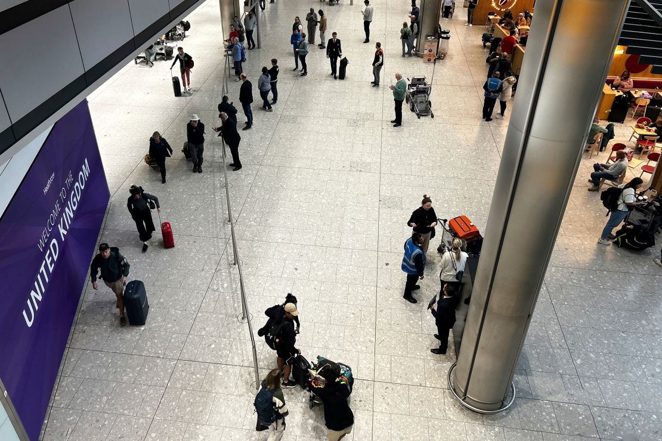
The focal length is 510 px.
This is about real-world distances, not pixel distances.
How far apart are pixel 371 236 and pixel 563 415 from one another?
15.6 feet

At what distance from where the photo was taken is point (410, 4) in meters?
28.5

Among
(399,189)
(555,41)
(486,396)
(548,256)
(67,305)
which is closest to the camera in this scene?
(555,41)

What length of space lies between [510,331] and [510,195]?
1898mm

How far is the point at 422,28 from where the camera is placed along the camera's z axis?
20.7 metres

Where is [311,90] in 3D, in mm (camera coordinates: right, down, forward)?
(-655, -4383, 17375)

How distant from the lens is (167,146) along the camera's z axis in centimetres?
1197

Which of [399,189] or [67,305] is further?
[399,189]

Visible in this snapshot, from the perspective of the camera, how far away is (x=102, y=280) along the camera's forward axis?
9.24 metres

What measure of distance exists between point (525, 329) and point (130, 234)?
7.71 m

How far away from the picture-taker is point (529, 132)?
5.06 meters

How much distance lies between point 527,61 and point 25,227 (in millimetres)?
6555

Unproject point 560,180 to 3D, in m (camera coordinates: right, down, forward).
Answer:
(2.32, -0.40, 5.20)

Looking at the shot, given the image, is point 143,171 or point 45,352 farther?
point 143,171

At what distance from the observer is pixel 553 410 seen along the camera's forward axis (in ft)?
23.5

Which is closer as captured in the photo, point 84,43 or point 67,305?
point 84,43

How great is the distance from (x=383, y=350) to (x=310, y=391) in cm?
141

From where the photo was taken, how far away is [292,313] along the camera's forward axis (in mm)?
7090

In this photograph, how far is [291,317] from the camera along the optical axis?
716 cm

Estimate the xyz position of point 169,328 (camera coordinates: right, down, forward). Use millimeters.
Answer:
(-2627, 1756, 8344)

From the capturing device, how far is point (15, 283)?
651 cm

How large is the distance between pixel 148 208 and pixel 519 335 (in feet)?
22.8

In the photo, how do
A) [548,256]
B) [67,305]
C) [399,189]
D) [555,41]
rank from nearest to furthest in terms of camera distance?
[555,41] < [548,256] < [67,305] < [399,189]
